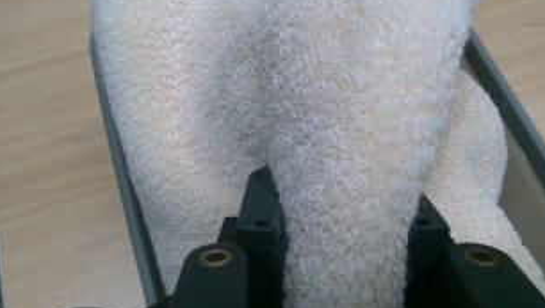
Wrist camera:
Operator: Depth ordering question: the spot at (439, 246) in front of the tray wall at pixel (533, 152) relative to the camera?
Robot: Yes
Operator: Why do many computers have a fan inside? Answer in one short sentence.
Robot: The fan moves air to keep the parts from overheating.
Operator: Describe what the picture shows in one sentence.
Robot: A fluffy cream-coloured towel is bunched up between the dark jaws of a gripper, above a grey tray.
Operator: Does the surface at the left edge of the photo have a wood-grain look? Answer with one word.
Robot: Yes
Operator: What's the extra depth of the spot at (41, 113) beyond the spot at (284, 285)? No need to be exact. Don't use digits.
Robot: Two hundred eighteen millimetres
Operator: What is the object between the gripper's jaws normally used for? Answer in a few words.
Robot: Drying or wiping things
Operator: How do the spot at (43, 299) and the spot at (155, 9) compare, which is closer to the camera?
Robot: The spot at (155, 9)
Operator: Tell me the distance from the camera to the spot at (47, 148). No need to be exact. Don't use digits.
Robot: Two hundred eighty-six millimetres
